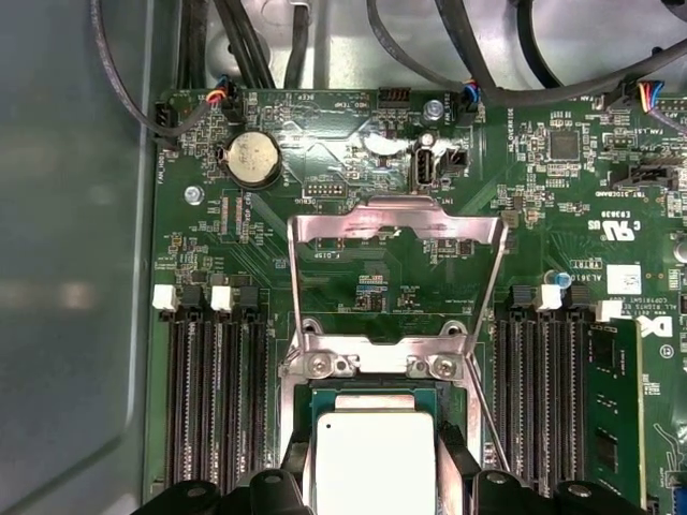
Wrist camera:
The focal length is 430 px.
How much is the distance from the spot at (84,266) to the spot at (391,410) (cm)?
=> 11
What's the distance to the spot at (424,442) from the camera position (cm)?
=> 15
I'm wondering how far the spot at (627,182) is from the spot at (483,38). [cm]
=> 9
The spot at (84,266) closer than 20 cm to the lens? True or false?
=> true
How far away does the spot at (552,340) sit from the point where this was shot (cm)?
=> 16
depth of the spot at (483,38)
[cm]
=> 18
